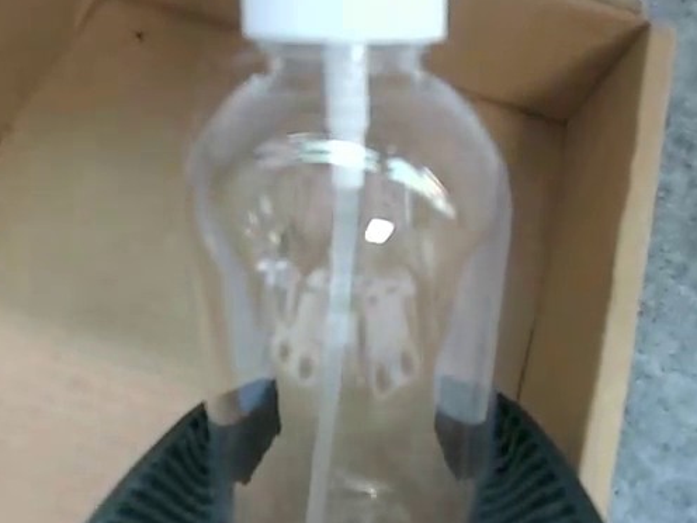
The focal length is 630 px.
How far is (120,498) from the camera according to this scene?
0.294 feet

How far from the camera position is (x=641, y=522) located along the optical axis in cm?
12.3

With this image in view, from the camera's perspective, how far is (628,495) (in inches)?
4.94

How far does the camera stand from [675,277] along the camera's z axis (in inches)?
5.61

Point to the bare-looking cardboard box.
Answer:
[42,290]

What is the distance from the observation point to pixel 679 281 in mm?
142

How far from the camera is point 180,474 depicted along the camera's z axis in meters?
0.097
